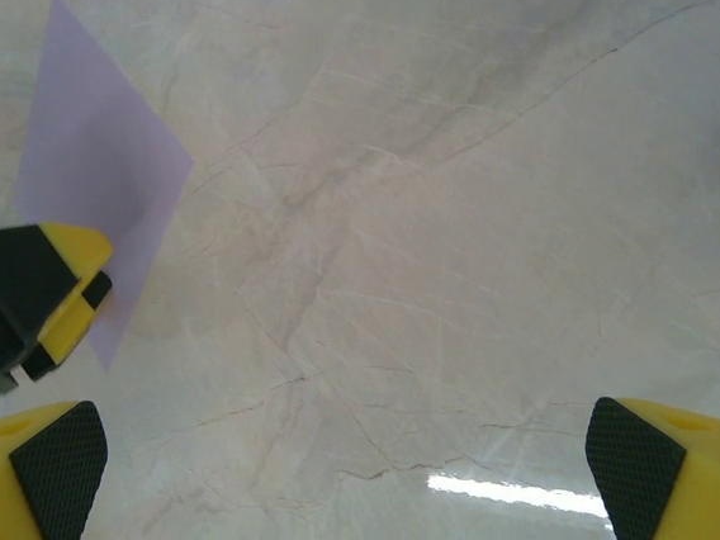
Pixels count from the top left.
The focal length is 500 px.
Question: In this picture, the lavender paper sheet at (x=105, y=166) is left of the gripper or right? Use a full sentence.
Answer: In this image, the lavender paper sheet at (x=105, y=166) sits on the gripper's left.

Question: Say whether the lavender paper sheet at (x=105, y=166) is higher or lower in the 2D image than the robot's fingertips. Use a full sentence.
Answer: The lavender paper sheet at (x=105, y=166) is higher in the 2D image.

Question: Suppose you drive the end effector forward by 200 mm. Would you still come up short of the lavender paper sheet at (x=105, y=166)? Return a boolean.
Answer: True

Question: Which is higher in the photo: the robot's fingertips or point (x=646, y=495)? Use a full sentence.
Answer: The robot's fingertips are higher in the photo.

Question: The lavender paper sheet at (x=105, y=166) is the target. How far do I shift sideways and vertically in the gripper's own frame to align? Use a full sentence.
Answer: The alignment correction needed for the lavender paper sheet at (x=105, y=166) in the gripper's frame is 156 mm left and 30 mm down.

